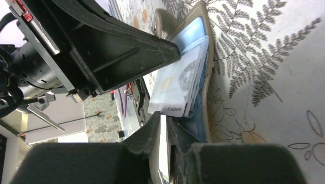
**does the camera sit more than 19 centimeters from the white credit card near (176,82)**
no

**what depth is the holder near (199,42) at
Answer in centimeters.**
around 12.4 centimeters

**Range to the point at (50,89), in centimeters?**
around 19.4 centimeters

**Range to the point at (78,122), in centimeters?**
around 211.7 centimeters

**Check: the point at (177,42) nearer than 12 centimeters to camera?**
no

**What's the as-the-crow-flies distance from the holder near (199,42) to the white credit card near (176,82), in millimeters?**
around 38 millimeters

